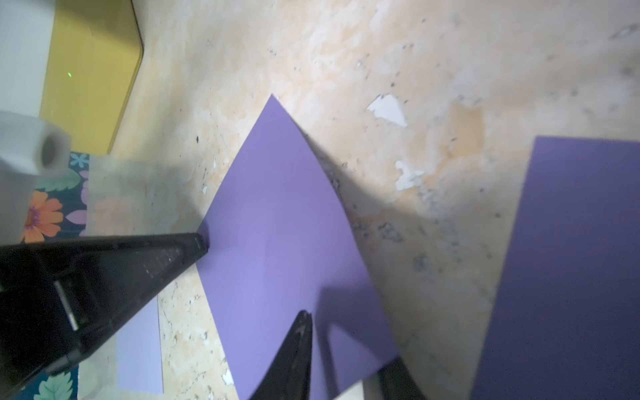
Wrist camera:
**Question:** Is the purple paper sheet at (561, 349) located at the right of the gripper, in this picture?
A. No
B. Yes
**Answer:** B

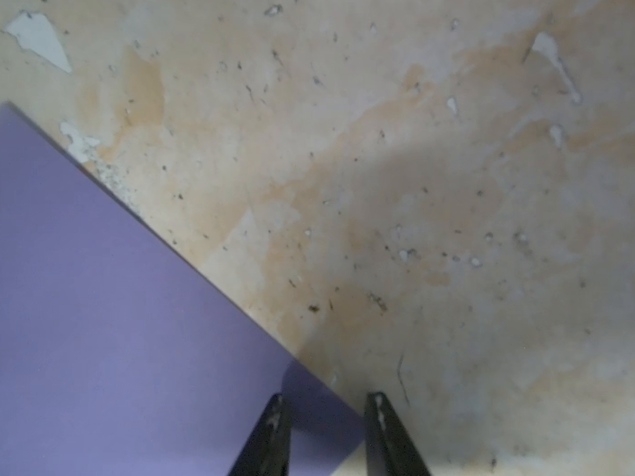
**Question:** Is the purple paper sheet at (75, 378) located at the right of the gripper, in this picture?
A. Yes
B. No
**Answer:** B

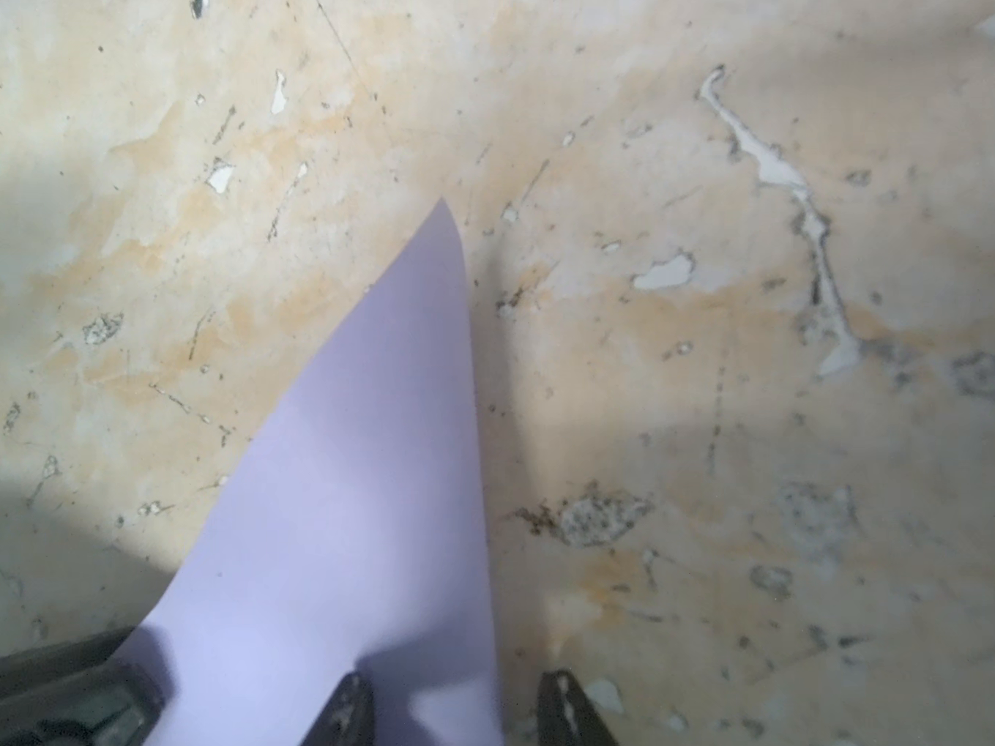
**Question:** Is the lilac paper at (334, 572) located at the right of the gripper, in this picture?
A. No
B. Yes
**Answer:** A

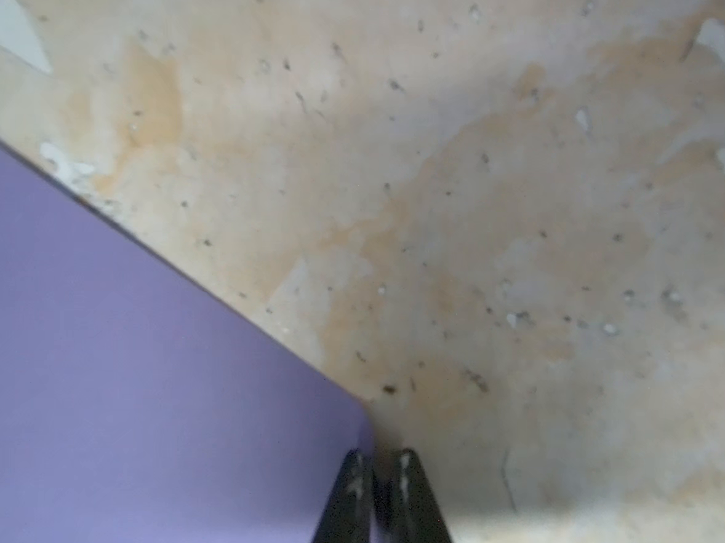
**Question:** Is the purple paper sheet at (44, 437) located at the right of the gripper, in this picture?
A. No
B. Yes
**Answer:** A

